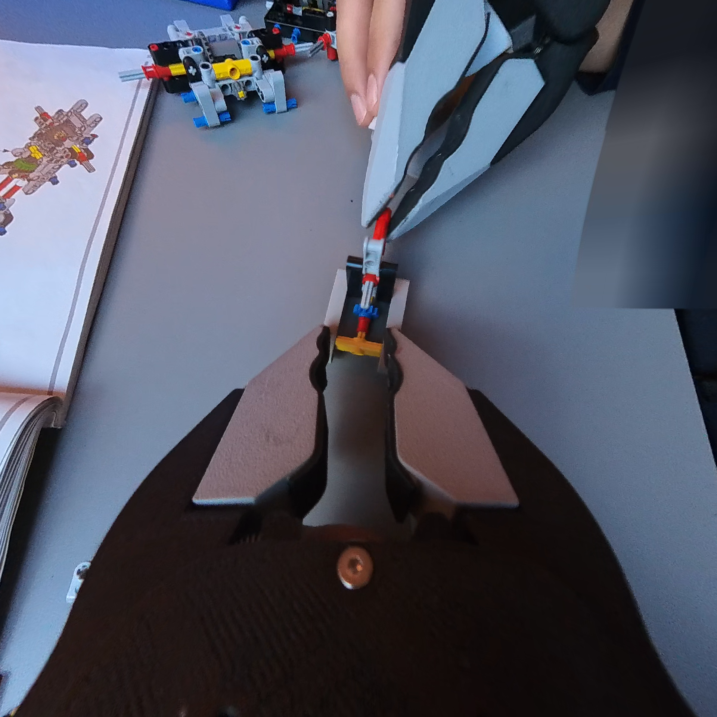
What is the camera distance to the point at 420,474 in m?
0.069

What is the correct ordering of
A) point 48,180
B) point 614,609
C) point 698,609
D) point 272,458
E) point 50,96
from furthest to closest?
1. point 50,96
2. point 48,180
3. point 698,609
4. point 272,458
5. point 614,609

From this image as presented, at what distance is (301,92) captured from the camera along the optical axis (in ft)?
0.738

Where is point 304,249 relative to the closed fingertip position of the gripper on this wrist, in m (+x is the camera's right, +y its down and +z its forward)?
(-0.033, -0.051, 0.031)

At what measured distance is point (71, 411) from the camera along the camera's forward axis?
145mm

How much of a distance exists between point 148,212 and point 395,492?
0.213 meters

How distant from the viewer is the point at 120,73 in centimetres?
19.4

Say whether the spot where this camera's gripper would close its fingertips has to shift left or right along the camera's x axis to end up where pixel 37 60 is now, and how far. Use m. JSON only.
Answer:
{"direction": "left", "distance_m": 0.224}

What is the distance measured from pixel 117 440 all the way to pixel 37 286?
0.096 meters

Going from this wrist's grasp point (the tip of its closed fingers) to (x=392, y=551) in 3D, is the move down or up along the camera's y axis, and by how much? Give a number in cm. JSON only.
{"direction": "down", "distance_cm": 4.8}

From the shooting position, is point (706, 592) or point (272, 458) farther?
point (706, 592)

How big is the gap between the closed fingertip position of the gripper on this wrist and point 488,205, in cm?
13.5

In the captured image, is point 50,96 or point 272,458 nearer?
point 272,458

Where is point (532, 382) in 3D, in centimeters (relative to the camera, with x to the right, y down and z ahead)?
(9.6, 1.3, 16.6)

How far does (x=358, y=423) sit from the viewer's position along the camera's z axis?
153 millimetres

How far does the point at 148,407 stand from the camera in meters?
0.148

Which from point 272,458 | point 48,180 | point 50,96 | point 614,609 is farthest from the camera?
point 50,96

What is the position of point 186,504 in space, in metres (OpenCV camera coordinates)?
(-0.036, 0.031, 0.063)

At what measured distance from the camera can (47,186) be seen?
17.8 cm

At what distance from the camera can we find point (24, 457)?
126 millimetres

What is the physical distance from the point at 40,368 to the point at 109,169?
0.127 metres

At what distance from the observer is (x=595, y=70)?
242 millimetres

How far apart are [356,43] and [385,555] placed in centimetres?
21.8

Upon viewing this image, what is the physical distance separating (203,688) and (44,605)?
0.147 metres

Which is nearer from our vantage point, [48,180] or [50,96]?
[48,180]

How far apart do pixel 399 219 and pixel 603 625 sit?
0.158m

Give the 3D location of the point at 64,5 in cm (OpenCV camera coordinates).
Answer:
(-22.9, -27.6, 23.5)
